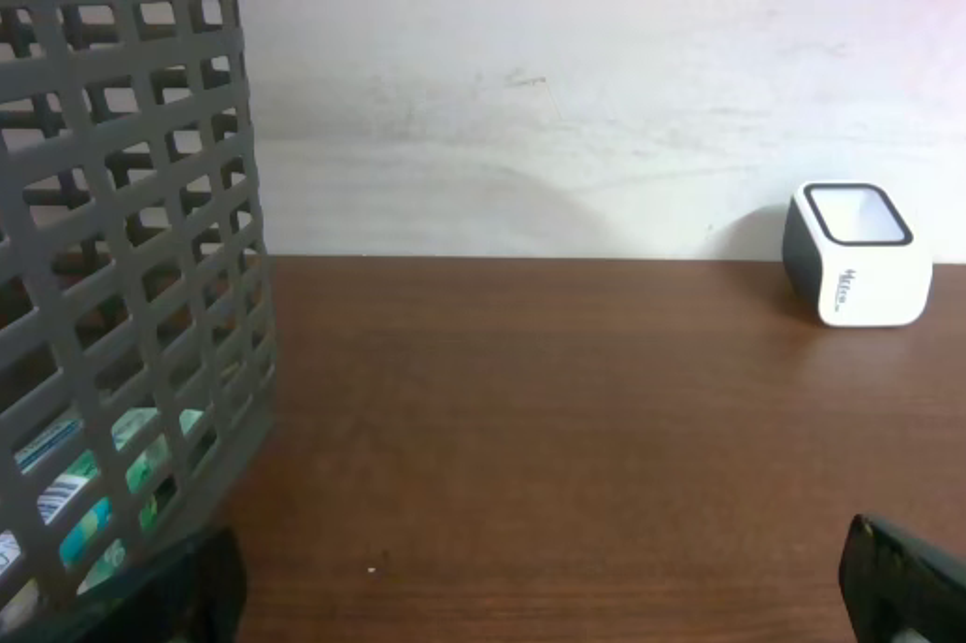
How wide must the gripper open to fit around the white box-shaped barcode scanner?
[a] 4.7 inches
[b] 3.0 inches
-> [a]
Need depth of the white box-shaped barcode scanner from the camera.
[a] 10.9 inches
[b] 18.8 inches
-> [b]
